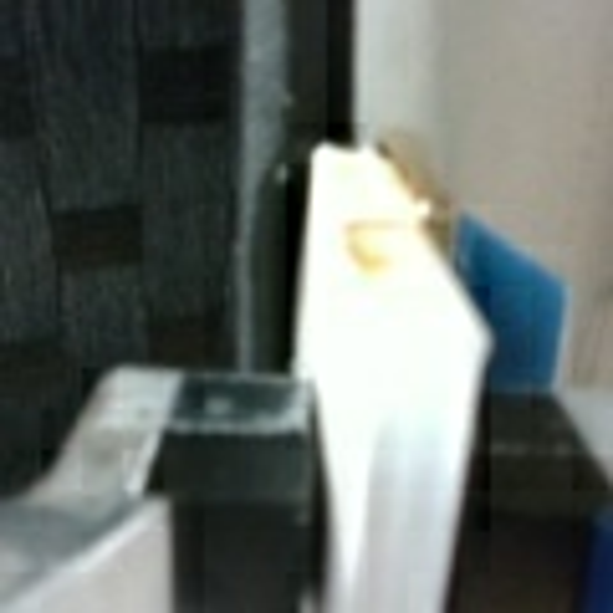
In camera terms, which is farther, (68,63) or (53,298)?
(53,298)

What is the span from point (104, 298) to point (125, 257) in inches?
0.83

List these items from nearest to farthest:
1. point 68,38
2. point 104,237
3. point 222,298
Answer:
point 68,38
point 104,237
point 222,298

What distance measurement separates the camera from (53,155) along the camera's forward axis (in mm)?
295

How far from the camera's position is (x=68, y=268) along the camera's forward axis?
0.323 metres

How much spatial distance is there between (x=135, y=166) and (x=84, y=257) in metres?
0.044

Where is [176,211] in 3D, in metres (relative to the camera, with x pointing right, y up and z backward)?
(-0.066, 0.051, -0.332)

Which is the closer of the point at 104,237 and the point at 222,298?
the point at 104,237

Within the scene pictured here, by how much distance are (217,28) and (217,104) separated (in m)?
0.029

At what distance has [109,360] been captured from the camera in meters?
0.358

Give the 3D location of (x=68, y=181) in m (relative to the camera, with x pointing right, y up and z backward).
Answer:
(-0.102, 0.058, -0.303)

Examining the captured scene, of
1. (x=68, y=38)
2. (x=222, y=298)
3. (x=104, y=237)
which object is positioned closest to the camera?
(x=68, y=38)

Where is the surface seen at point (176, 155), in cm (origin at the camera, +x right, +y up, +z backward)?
(-6.4, 7.2, -31.9)

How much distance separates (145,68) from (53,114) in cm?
3.8

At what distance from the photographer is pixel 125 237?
327 millimetres

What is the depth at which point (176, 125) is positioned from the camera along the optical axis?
1.026 ft

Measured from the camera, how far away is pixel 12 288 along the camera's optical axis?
316 mm

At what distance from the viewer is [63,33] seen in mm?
275

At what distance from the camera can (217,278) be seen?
14.20 inches

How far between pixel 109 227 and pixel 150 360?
0.245 feet

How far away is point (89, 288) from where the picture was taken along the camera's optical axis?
0.332m

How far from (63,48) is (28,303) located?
10.4 centimetres

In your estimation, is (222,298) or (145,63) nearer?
(145,63)
